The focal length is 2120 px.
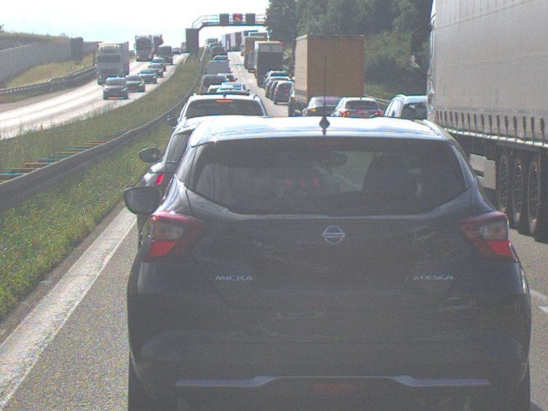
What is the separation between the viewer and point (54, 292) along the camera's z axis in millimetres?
17163

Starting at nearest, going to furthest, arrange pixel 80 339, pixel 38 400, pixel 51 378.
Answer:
pixel 38 400 < pixel 51 378 < pixel 80 339

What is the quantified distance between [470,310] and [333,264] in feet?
1.93

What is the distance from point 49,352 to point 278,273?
15.2 ft

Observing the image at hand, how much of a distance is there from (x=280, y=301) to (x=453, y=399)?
0.81 metres

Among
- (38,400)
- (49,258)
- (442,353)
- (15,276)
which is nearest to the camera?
(442,353)

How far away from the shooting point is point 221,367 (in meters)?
8.70

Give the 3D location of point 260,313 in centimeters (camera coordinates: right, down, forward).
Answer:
(-6, 44, 874)

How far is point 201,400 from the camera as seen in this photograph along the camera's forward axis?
347 inches

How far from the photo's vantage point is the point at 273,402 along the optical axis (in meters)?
8.68

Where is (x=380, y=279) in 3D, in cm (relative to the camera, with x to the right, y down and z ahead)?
(44, 30, 874)

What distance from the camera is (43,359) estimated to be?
1272cm

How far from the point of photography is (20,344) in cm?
1340

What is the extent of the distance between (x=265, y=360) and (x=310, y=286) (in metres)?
0.35

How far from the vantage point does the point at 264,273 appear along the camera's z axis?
340 inches

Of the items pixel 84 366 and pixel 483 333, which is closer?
pixel 483 333

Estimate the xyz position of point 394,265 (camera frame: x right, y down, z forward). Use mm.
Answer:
(500, 246, 8820)

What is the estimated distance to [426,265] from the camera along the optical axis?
8.70 m

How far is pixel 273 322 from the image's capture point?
28.2 feet

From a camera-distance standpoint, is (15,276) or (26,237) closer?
(15,276)

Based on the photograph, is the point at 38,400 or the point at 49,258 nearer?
the point at 38,400

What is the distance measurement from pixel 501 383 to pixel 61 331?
6.02 m

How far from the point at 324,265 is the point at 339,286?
11 cm
